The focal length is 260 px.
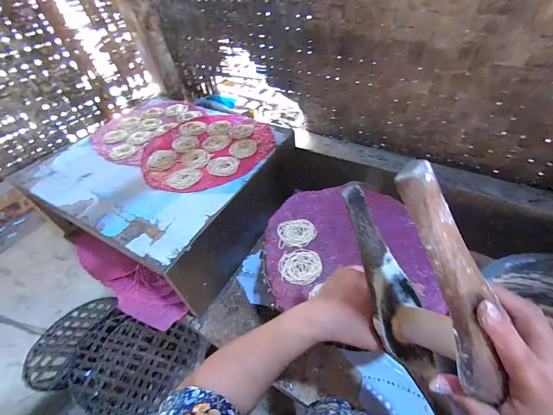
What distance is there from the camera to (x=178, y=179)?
64.5 cm

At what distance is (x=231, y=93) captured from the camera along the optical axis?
4.002 ft

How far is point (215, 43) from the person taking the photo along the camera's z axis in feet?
3.24

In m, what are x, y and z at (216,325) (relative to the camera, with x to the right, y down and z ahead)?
(-0.148, 0.289, 0.638)

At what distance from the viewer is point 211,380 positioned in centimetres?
30.6

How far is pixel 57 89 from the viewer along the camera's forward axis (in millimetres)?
915

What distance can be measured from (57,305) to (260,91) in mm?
1230

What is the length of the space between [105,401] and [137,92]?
1.34 m

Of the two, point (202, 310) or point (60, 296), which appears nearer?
point (202, 310)

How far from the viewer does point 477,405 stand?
0.639 feet

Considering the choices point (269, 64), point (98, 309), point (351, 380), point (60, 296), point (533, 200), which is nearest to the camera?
point (351, 380)

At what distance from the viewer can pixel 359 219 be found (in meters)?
0.24

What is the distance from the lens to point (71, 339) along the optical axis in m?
1.11

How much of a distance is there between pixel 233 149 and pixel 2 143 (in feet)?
2.54

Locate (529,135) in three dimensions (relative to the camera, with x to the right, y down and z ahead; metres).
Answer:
(0.647, -0.184, 0.664)

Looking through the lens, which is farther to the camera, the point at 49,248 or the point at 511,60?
the point at 49,248

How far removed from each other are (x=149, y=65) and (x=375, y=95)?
916 mm

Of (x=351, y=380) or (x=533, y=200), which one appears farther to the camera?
(x=533, y=200)

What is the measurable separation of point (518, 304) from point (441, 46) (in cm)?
65.3

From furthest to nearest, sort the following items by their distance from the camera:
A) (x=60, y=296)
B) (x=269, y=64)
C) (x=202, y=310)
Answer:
1. (x=60, y=296)
2. (x=269, y=64)
3. (x=202, y=310)

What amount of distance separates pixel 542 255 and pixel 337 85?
66.7 centimetres

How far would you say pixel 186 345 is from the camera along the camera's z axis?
1243mm

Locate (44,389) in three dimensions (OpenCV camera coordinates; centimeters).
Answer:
(-95.9, 75.2, 107.7)
